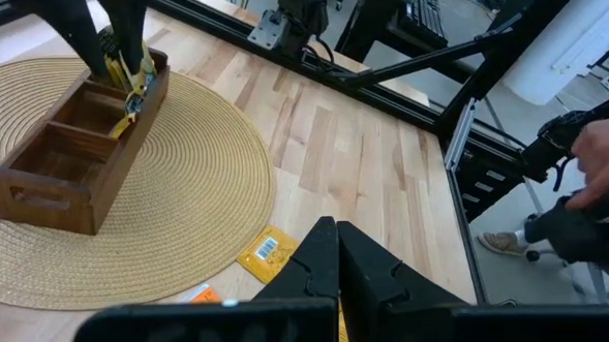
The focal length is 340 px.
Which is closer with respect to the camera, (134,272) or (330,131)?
(134,272)

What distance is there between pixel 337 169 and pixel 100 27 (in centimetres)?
43.7

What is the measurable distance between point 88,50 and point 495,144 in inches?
30.53

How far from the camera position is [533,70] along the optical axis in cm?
375.1

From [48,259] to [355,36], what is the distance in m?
0.91

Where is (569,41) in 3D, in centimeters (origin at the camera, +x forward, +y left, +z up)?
(350.8, -282.0, 137.7)

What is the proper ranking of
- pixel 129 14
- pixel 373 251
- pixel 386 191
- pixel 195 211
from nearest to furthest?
pixel 373 251 < pixel 129 14 < pixel 195 211 < pixel 386 191

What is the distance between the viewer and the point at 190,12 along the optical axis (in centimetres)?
64.3

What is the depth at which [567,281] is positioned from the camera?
1.97 meters

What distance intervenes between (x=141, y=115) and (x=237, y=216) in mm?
155

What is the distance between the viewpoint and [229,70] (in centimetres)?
58.6

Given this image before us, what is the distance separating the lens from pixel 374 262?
0.07 metres

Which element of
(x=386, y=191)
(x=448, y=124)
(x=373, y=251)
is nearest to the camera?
(x=373, y=251)

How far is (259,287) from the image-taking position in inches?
13.44

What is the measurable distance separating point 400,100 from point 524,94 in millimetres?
4084

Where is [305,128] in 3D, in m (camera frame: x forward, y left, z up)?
(0.558, -0.002, 0.070)

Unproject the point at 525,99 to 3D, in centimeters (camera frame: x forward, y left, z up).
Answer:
(392.6, -263.3, 85.0)

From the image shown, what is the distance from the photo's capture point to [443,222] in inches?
20.66

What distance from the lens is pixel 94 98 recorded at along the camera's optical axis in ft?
1.26

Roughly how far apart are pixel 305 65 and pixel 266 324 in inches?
26.36

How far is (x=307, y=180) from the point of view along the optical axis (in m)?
0.48

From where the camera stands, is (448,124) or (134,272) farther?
(448,124)

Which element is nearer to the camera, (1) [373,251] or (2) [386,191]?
(1) [373,251]
